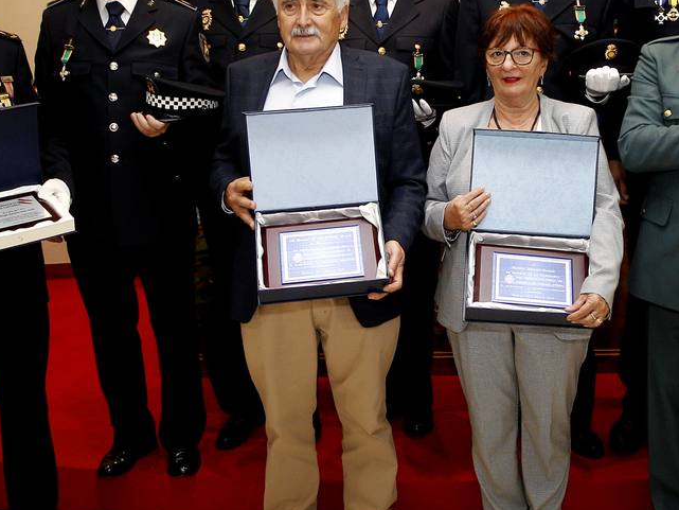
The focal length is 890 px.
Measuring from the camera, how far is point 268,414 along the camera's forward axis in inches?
103

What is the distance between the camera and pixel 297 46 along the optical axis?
2.38 metres

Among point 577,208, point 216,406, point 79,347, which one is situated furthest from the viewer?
point 79,347

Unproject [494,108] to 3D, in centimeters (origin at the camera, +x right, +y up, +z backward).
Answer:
(43, 41, -244)

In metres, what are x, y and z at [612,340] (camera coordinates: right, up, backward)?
(1.21, -0.38, -3.84)

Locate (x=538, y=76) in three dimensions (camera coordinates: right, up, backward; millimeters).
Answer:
(539, 483, -2347)

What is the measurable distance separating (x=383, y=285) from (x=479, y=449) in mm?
576

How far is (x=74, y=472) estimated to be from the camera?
3210 mm

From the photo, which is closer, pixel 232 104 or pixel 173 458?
pixel 232 104

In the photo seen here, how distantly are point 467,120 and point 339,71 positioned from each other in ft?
1.25

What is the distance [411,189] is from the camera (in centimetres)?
251

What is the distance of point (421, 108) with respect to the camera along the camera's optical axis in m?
2.89

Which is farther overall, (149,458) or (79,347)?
(79,347)

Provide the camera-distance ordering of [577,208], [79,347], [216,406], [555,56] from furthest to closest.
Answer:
1. [79,347]
2. [216,406]
3. [555,56]
4. [577,208]

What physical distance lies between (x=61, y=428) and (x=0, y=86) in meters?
1.44

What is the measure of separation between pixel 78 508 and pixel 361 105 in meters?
1.83

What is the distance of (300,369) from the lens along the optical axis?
257cm

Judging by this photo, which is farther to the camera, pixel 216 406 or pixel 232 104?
pixel 216 406

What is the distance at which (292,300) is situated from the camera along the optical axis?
7.56 feet

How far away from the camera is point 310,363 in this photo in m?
2.57

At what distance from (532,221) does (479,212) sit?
14cm

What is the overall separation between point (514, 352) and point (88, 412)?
1938mm

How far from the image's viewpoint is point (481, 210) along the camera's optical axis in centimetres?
228
